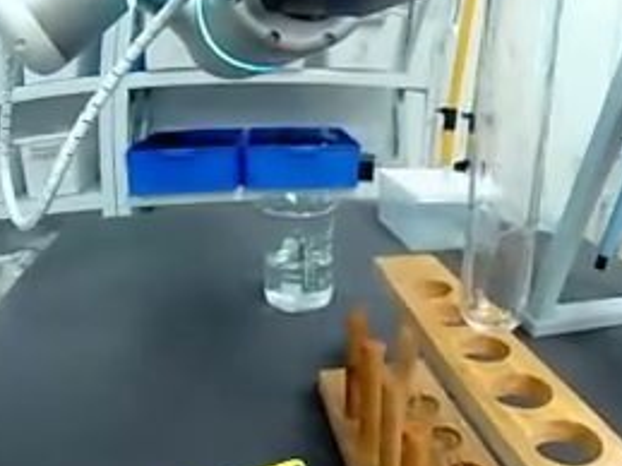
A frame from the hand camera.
- the spot at pixel column 142, row 320 distance from lens: 406 mm
- the spot at pixel column 551, row 214 distance from lens: 2631 mm
- the spot at pixel column 601, row 27 distance from lens: 2330 mm
- the spot at pixel column 351, row 255 distance from lens: 534 mm
- the spot at pixel column 68, row 301 distance from lens: 442 mm
- the spot at pixel column 582, row 411 distance from lens: 139 mm
- true distance the spot at pixel column 351, row 255 to the spot at pixel column 551, row 214: 2471 mm
- true distance the spot at pixel column 142, row 320 to the spot at pixel column 582, row 411: 353 mm
